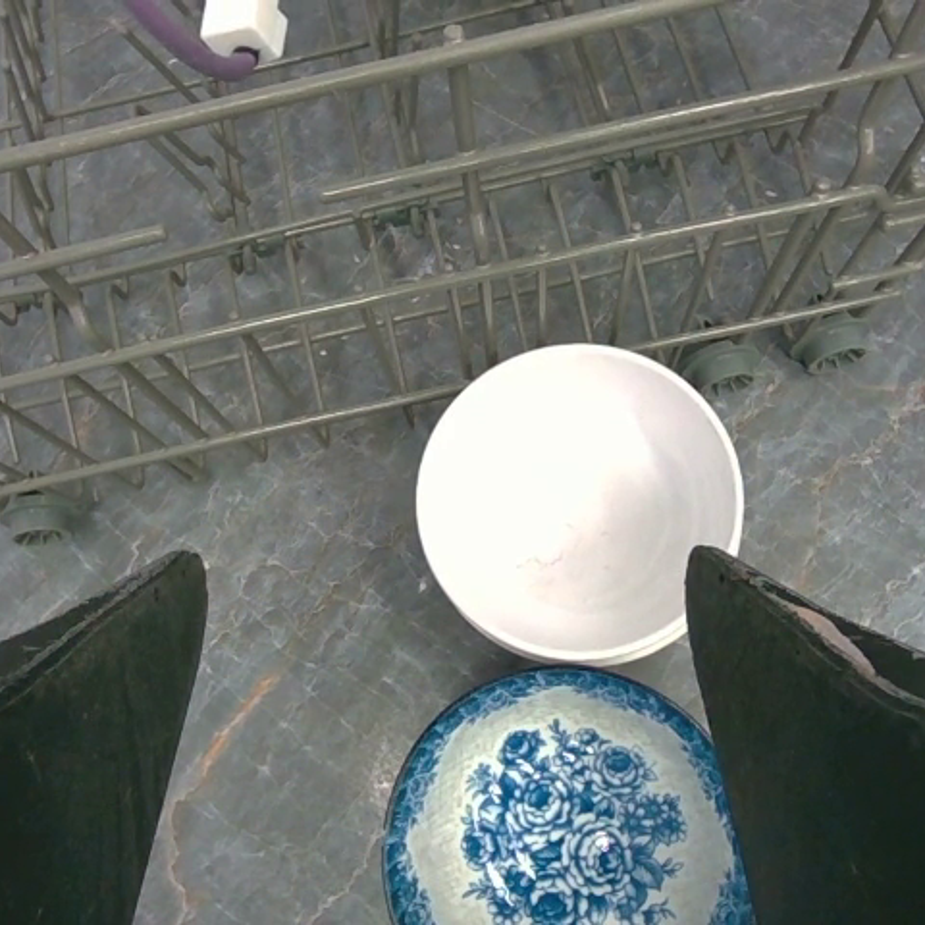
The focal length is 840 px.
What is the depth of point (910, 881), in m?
0.076
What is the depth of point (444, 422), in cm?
30.1
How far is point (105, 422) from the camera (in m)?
0.434
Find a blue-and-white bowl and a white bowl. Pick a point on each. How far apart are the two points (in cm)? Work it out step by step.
Blue-and-white bowl: at (561, 806), depth ≈ 31.0 cm
White bowl: at (579, 492), depth ≈ 32.7 cm
Gap in the image plane ≈ 11.7 cm
Depth gap = 32.7 - 31.0 = 1.7 cm
Total distance = √(gap in the image plane² + depth gap²) = √(11.7² + 1.7²) = 11.8 cm
